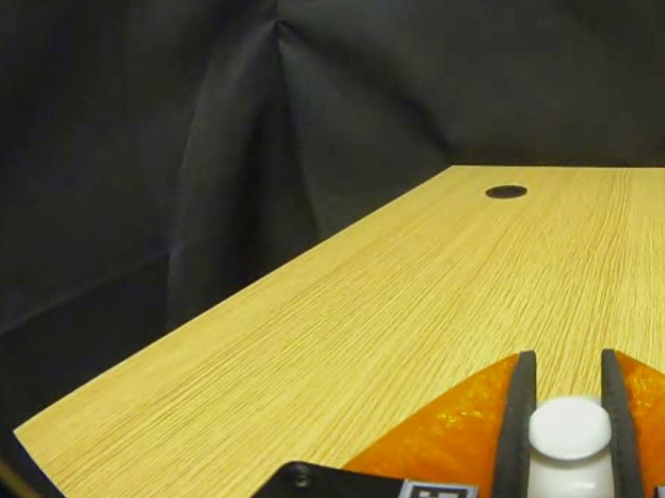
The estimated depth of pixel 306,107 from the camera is 75 cm.
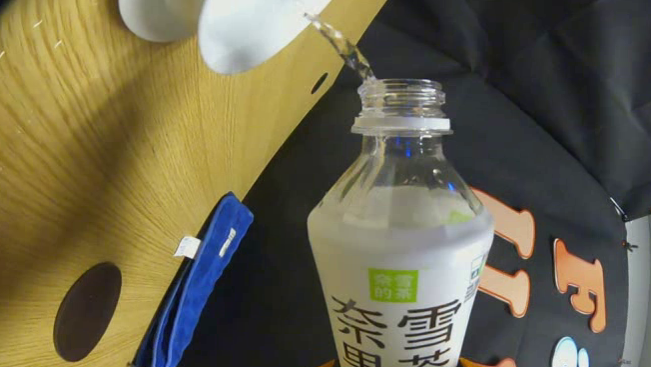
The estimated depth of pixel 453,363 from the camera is 9 cm.
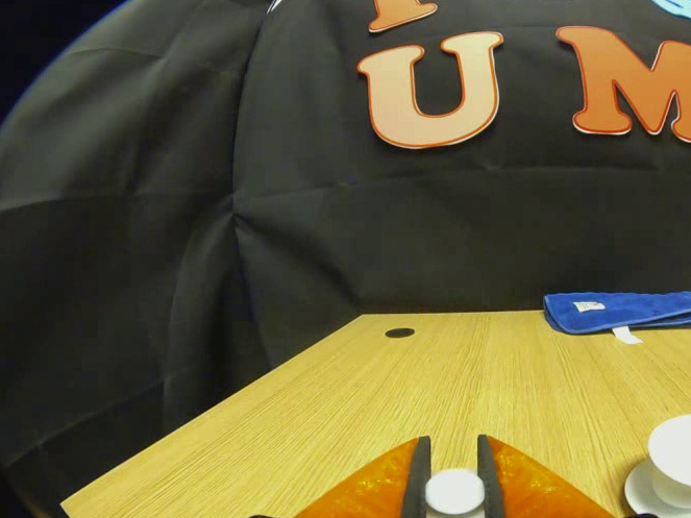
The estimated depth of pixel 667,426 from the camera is 11 cm.
